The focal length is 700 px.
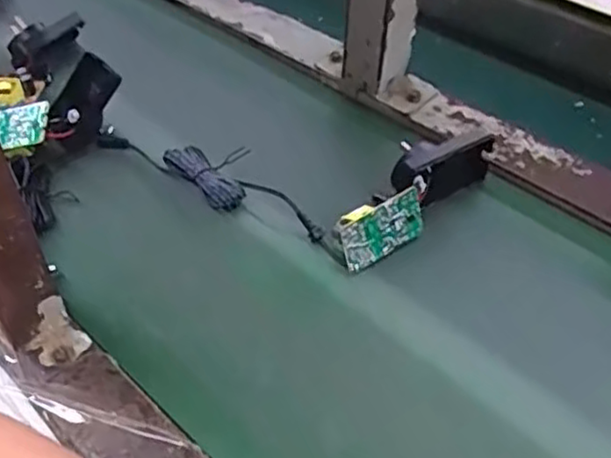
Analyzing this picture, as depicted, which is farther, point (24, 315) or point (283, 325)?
point (283, 325)

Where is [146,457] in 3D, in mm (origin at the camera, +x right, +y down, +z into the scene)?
(-87, 125, 372)

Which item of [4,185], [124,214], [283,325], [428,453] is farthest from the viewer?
[124,214]

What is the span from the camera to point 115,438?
37.9 centimetres

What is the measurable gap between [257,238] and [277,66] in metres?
0.208

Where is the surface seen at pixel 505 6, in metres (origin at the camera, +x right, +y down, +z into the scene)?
(0.166, -0.188, 0.627)

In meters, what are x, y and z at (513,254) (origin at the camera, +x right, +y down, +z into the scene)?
(0.139, 0.018, 0.501)

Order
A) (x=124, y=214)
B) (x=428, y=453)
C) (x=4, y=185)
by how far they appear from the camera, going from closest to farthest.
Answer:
(x=4, y=185) < (x=428, y=453) < (x=124, y=214)

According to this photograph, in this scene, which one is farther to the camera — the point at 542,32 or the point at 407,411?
the point at 542,32

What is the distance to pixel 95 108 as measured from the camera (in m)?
0.542

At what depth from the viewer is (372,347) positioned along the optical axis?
0.431 metres

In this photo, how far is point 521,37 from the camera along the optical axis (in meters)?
0.643

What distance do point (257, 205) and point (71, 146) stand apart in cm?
16.7

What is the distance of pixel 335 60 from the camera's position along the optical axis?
626 millimetres

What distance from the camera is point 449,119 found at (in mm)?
582

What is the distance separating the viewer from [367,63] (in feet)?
1.932

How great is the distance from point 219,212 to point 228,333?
0.100 meters

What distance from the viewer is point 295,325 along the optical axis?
44.4 centimetres

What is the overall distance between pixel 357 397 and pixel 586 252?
0.197 meters

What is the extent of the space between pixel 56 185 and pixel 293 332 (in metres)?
0.224

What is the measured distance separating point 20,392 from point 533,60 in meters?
0.514

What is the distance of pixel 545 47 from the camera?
63.5 centimetres

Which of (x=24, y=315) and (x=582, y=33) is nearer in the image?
(x=24, y=315)
